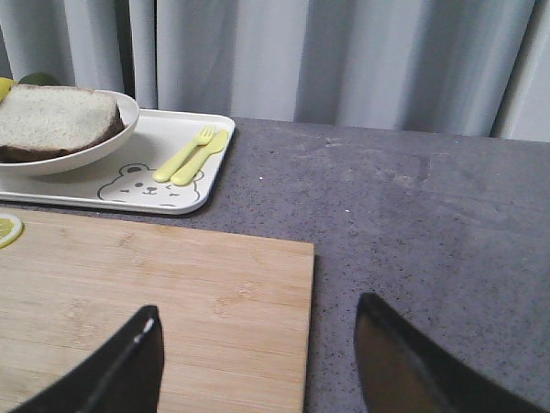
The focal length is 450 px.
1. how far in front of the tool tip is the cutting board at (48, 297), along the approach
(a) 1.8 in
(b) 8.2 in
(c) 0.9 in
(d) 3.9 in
b
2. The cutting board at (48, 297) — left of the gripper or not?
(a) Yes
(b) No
a
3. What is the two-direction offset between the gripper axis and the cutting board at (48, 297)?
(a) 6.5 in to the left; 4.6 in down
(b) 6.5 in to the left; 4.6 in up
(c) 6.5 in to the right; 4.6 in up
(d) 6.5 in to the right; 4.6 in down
a
